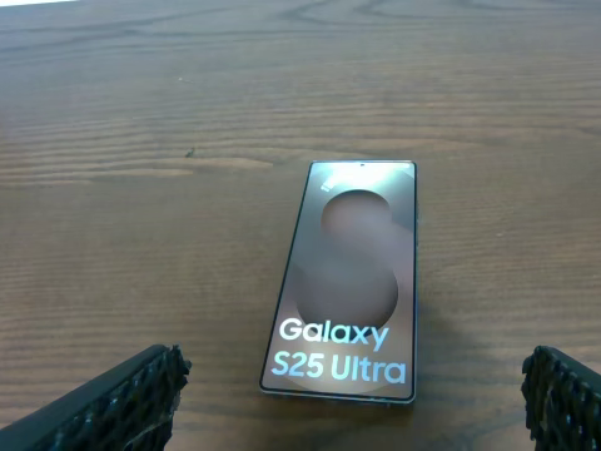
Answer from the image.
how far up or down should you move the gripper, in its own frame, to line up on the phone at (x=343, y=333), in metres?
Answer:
0.071 metres down
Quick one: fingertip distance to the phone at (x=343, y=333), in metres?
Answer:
0.118 metres
